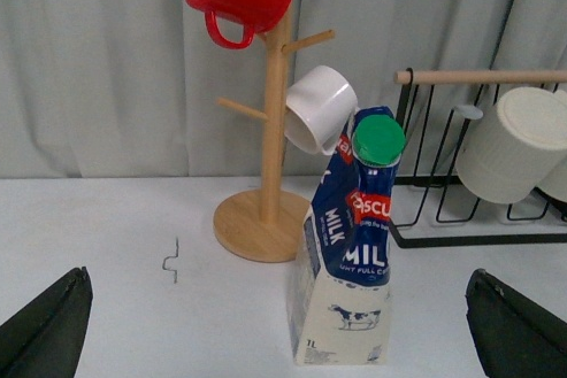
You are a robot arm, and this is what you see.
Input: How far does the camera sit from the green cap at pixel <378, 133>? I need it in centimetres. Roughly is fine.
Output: approx. 27 centimetres
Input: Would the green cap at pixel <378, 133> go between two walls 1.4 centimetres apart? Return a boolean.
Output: false
